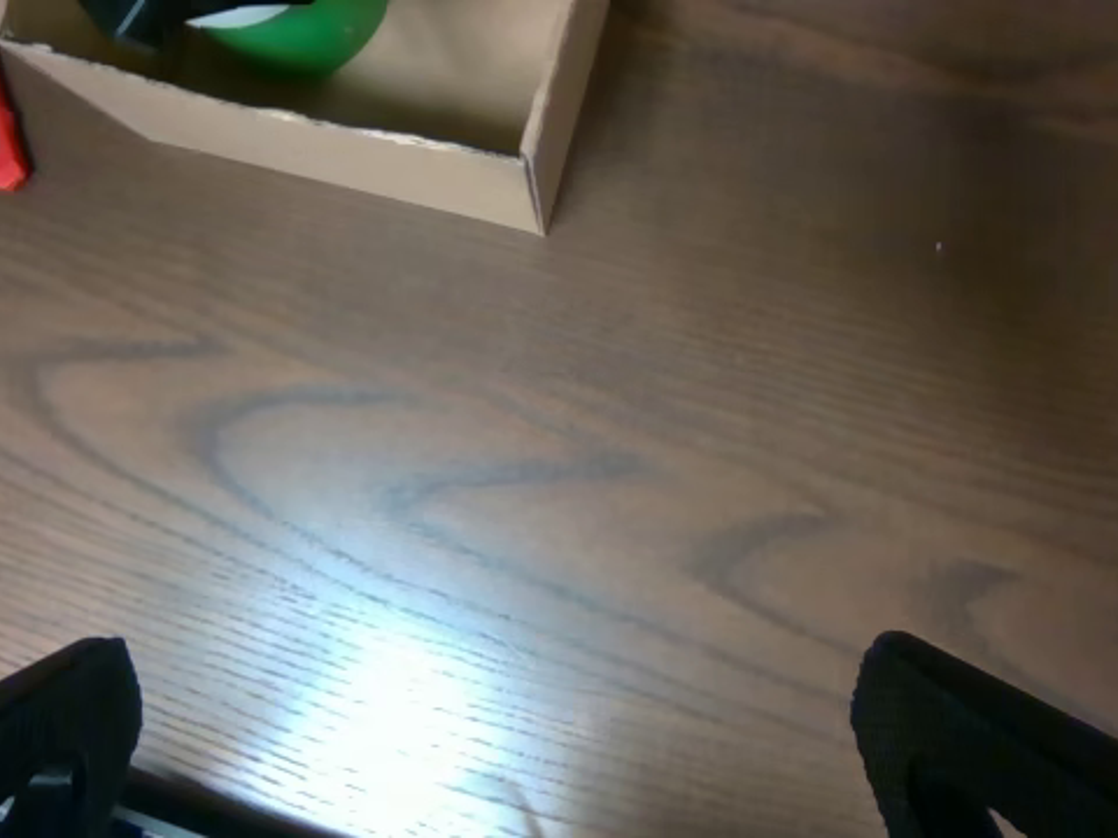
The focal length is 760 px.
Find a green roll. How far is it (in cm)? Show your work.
Pixel: (294, 38)
Edges: (213, 38), (371, 38)
Size in pixels = 371 - 213 = 158 px
Real size: about 6.7 cm
Depth = focal length * real size / size in pixels = 760 * 6.7 / 158 = 32.2 cm
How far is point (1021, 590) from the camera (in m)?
0.306
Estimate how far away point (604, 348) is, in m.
0.325
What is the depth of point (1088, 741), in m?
0.065
